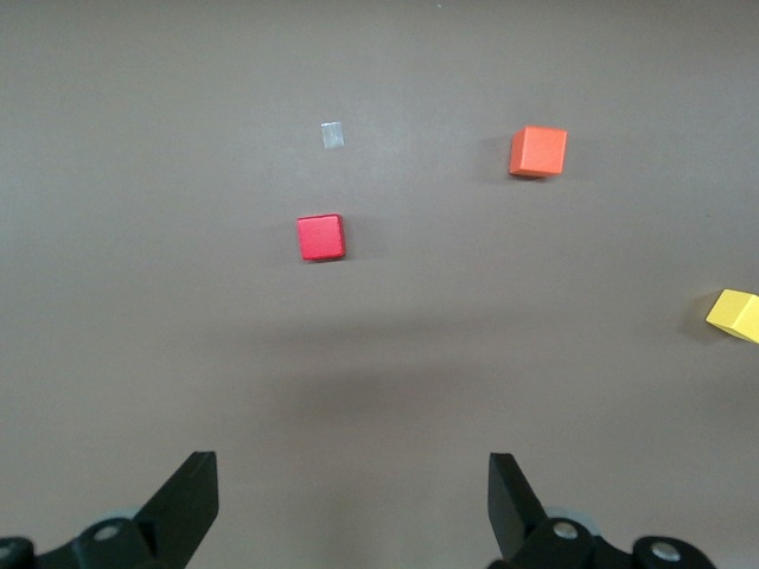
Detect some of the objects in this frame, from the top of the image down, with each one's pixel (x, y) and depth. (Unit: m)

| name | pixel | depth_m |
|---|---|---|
| clear tape piece | [332, 133] | 0.563 |
| orange cube | [536, 151] | 0.529 |
| red cube | [320, 237] | 0.541 |

